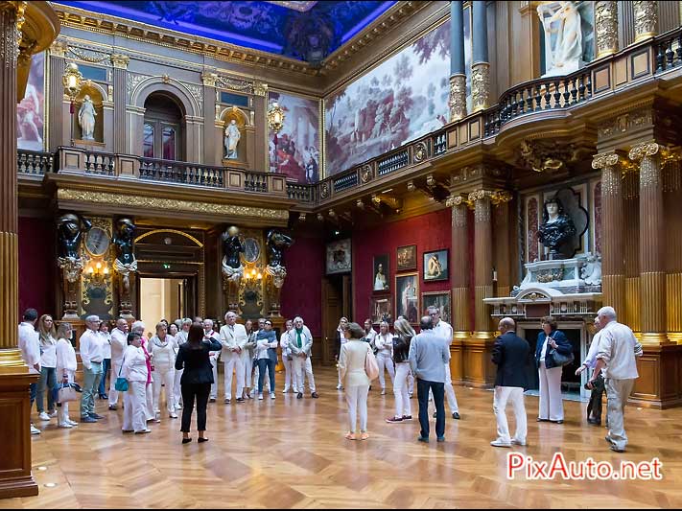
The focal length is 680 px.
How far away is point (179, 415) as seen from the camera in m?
10.8

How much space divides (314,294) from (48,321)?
42.9ft

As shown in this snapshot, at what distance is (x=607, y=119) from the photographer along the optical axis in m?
12.0

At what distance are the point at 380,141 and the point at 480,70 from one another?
502 cm

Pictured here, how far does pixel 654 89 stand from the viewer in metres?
10.9

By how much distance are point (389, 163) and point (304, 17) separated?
6.70 metres

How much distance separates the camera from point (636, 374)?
302 inches

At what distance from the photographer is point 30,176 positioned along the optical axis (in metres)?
17.5

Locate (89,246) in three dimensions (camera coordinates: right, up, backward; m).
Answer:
(-6.59, 0.23, -17.74)

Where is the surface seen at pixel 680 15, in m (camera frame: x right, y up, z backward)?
(6.16, 4.35, -12.34)

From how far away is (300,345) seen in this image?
13.0m

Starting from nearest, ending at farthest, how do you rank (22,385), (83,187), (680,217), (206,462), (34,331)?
(22,385), (206,462), (34,331), (680,217), (83,187)

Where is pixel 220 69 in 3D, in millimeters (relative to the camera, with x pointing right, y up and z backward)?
(-3798, 5846, -21273)

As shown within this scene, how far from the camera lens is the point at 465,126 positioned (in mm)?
15088

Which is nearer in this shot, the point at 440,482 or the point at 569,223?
the point at 440,482

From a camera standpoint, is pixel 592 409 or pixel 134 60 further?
pixel 134 60

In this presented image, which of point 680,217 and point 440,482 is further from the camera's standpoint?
point 680,217

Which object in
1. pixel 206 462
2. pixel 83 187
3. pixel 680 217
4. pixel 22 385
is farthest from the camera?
pixel 83 187

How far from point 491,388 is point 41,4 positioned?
11.1 metres

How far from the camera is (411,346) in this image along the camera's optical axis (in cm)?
839

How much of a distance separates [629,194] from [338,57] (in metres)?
12.0

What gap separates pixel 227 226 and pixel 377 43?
7.04m

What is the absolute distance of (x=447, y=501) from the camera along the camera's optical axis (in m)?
5.53
